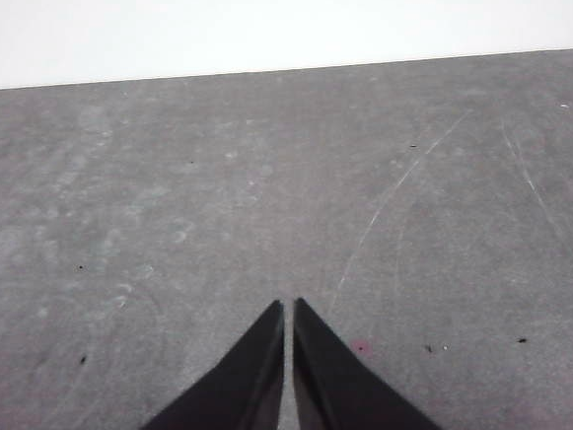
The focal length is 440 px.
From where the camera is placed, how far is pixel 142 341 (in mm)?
264

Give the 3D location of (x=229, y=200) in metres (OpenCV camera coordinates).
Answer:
(-0.050, -0.013, 0.388)

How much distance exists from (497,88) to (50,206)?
1.738 ft

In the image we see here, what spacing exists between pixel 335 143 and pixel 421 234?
167 mm

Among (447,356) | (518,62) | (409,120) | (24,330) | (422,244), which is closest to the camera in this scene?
(447,356)

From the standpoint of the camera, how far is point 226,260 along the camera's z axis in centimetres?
32.1

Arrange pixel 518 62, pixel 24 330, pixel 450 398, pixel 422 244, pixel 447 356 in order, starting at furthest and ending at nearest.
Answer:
pixel 518 62, pixel 422 244, pixel 24 330, pixel 447 356, pixel 450 398

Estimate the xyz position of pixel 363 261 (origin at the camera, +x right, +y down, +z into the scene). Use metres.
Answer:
(0.054, 0.033, 0.311)

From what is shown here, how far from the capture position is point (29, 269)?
32.4cm

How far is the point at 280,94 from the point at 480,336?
42.8 cm

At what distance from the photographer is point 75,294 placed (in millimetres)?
299

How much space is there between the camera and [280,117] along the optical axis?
531 millimetres

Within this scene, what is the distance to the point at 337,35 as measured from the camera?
64.4 centimetres

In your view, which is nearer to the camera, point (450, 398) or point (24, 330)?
point (450, 398)

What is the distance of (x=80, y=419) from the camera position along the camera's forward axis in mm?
225

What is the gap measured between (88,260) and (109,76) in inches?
17.03

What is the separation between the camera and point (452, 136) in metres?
0.46

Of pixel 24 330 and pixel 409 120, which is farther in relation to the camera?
pixel 409 120

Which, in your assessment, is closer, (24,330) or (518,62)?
(24,330)

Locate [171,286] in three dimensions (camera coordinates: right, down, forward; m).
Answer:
(-0.078, 0.048, 0.302)

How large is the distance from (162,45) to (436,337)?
0.56 meters

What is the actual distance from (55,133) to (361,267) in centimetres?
41.6

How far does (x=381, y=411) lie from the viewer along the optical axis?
0.07 metres
